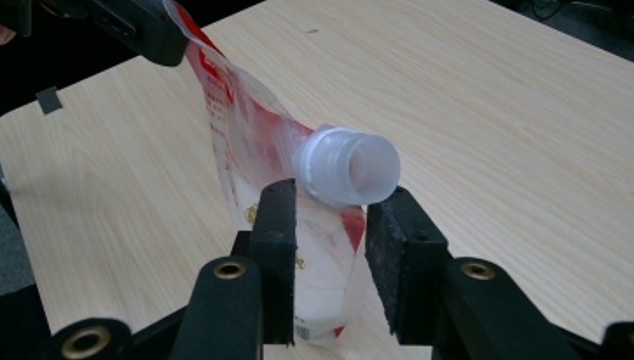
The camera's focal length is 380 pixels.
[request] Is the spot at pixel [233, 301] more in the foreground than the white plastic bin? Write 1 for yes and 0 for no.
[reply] I don't see the white plastic bin anywhere in the frame.
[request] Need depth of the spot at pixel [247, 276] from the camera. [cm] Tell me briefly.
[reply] The depth is 6.7 centimetres.
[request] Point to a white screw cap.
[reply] [348, 166]
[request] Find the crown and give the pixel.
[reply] I don't see the crown anywhere in the frame.
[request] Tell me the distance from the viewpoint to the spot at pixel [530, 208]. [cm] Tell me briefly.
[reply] It's 31.4 centimetres away.
